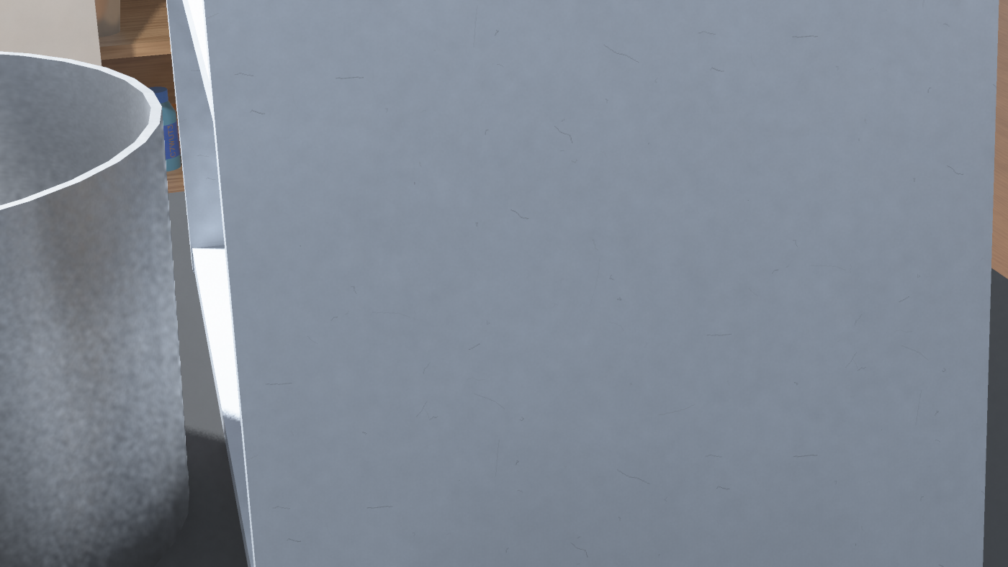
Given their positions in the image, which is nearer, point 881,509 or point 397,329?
point 397,329

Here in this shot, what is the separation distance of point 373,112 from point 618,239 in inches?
2.63

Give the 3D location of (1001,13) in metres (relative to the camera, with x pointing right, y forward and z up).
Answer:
(0.875, 4.037, 0.476)

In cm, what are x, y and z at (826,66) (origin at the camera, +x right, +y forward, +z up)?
(7.5, 53.7, 5.1)

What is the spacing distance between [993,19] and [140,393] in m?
0.238

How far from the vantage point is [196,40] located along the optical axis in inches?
22.98

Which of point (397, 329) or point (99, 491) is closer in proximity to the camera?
point (397, 329)

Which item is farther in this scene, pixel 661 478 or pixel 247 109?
pixel 661 478

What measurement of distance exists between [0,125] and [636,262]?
0.813 feet

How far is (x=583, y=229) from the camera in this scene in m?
0.539

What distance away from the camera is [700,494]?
568 mm

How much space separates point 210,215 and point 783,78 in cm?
35.1

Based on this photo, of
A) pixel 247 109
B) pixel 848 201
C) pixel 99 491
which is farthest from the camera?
pixel 99 491

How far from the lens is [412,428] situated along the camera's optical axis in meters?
0.548

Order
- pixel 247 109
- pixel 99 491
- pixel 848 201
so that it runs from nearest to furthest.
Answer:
pixel 247 109
pixel 848 201
pixel 99 491

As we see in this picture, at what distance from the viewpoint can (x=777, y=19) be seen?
0.531 metres

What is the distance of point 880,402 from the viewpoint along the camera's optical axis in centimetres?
56.9

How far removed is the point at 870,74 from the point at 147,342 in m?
0.203

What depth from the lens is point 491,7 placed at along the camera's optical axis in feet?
1.698

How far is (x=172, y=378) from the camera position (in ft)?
2.065

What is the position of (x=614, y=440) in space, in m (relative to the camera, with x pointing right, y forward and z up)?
(0.027, 0.559, -0.038)

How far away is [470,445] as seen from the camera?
552 mm

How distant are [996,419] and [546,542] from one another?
0.186 m
